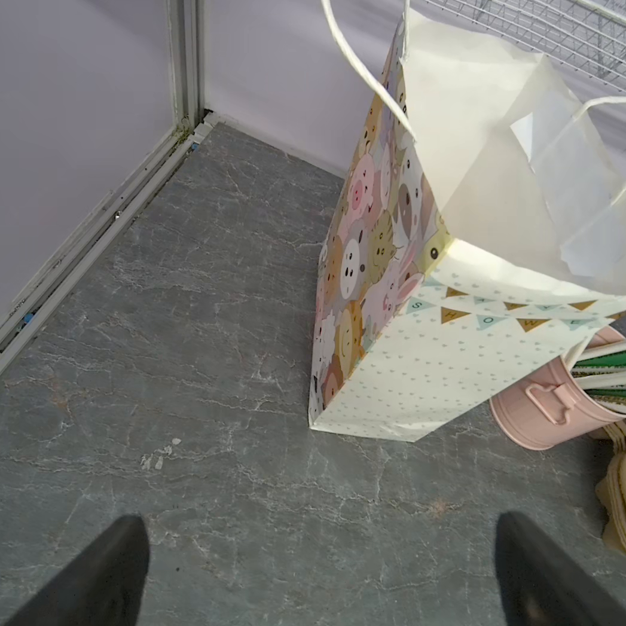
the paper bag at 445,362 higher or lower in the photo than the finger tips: higher
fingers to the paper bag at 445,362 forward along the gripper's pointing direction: 6.6 in
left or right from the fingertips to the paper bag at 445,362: right
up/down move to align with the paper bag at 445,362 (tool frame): down by 2.5 in
